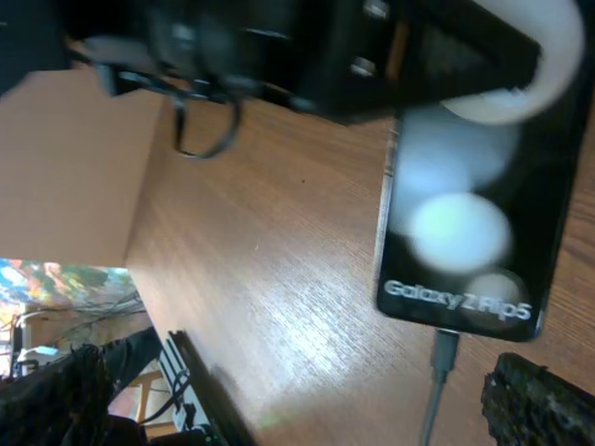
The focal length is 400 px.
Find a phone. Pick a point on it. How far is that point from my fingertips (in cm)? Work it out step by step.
Where the fingertips would meet: pixel (301, 369), depth: about 9.5 cm
Phone: pixel (477, 187), depth: about 17.2 cm
Forward = object depth - fingertip depth = 17.2 - 9.5 = 7.7 cm
Right of the fingertips: about 7.5 cm
Down from the fingertips: about -4.9 cm
Distance = sqrt(forward^2 + right^2 + down^2) = sqrt(7.7^2 + 7.5^2 + (-4.9)^2) = 11.8 cm
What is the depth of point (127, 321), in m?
2.544
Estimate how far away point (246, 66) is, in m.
0.136
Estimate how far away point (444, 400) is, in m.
0.267
